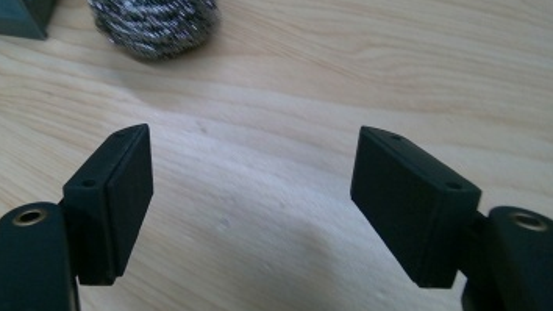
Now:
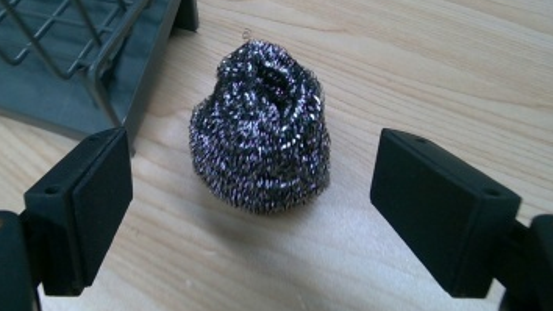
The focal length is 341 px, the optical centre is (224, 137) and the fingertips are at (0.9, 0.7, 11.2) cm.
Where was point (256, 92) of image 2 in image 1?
out of view
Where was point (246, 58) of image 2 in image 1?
out of view
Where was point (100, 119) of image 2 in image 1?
[10, 1]
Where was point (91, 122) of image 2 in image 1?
[1, 8]
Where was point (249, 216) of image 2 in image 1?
[155, 71]
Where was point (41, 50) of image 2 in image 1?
out of view
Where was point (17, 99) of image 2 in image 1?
out of view
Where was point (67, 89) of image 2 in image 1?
out of view
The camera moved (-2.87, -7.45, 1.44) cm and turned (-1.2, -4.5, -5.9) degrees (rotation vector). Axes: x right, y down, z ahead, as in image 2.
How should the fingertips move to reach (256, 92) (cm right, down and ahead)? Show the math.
Match in image 1: out of view, so can't triangulate
Estimated depth: about 13.3 cm
Right of the camera = (x - centre x) * depth / focal length = (256 - 224) * 13.3 / 341 = 1.2 cm
Down from the camera = (y - centre y) * depth / focal length = (92 - 137) * 13.3 / 341 = -1.8 cm
Offset = (right, down, depth) - fingertips = (1.2, -1.8, 13.3) - (0.9, 0.7, 11.2) = (0.3, -2.5, 2.1) cm
Between the fingers? no
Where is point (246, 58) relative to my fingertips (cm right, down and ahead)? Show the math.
Match in image 1: out of view, so can't triangulate
Estimated depth: about 14.0 cm
Right of the camera = (x - centre x) * depth / focal length = (246 - 224) * 14.0 / 341 = 0.9 cm
Down from the camera = (y - centre y) * depth / focal length = (58 - 137) * 14.0 / 341 = -3.2 cm
Offset = (right, down, depth) - fingertips = (0.9, -3.2, 14.0) - (0.9, 0.7, 11.2) = (0.0, -3.9, 2.8) cm
Between the fingers? no
